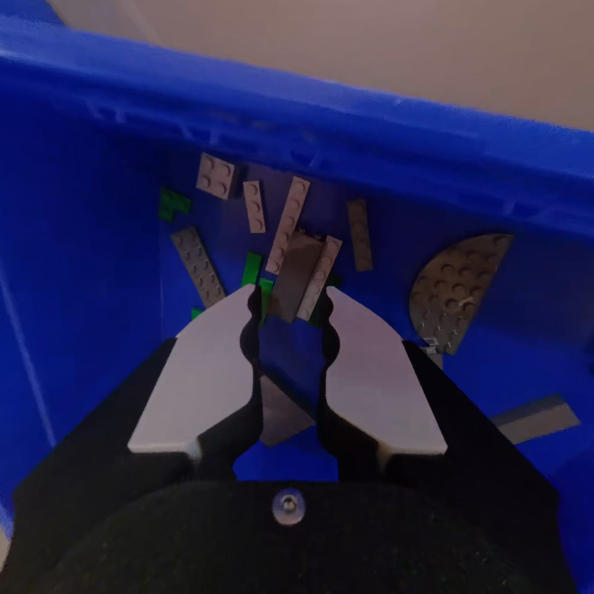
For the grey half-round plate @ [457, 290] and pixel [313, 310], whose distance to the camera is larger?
pixel [313, 310]
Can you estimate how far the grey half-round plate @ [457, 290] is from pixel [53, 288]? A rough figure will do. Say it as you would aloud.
seventeen centimetres
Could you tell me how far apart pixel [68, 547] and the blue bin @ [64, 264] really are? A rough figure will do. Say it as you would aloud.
eleven centimetres
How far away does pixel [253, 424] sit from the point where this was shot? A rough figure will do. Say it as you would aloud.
seven centimetres
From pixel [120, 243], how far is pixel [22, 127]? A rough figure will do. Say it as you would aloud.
six centimetres
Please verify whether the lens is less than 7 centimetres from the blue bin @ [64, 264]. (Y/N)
N
